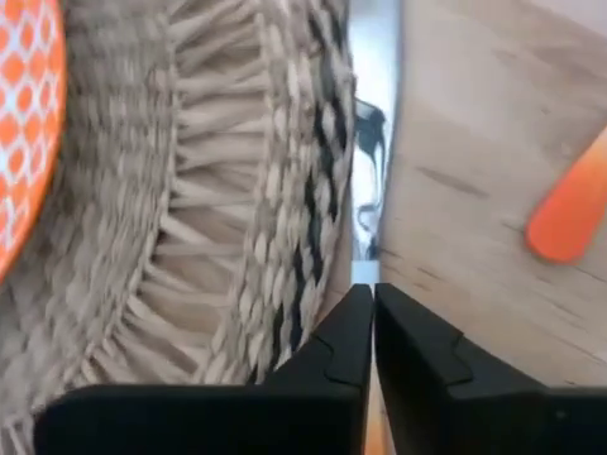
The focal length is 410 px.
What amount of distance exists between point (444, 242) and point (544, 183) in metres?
0.04

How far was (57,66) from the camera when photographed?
5.65 inches

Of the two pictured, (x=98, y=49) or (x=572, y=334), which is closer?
(x=572, y=334)

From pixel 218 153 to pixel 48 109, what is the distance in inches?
2.42

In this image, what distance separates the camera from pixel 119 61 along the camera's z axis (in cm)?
15.7

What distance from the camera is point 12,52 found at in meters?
0.15

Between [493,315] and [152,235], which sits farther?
[152,235]

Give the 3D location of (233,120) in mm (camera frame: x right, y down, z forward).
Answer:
(-25, -38, 148)

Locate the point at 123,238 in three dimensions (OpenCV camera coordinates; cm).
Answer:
(-6.6, 0.4, 15.4)

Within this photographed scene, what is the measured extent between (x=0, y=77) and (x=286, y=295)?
5.09 inches

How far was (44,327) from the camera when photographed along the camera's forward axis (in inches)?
6.21

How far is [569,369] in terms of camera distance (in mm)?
123

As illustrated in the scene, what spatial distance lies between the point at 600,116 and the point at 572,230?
0.125ft

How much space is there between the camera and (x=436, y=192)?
0.14 meters

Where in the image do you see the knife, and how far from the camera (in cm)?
(374,151), 13.9 cm

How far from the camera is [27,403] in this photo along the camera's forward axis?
157mm

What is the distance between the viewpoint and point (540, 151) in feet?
0.42
